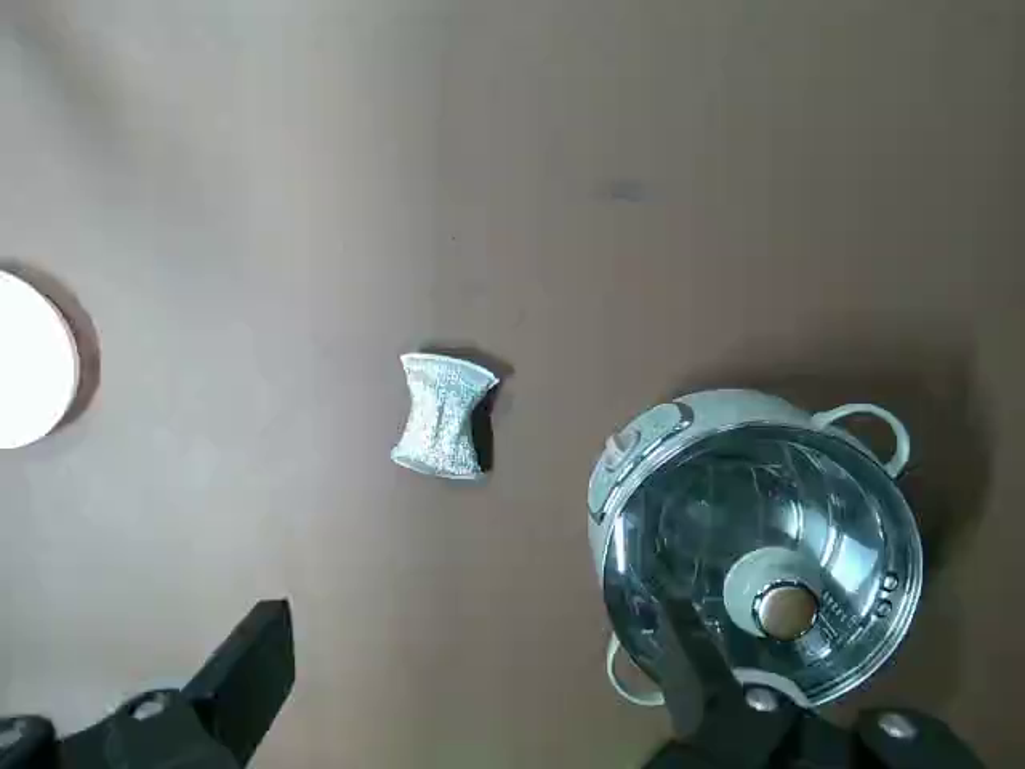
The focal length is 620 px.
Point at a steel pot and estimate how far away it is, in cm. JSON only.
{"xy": [731, 497], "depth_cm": 57.0}
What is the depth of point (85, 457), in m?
0.643
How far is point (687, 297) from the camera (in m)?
0.568
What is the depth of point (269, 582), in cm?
65.1
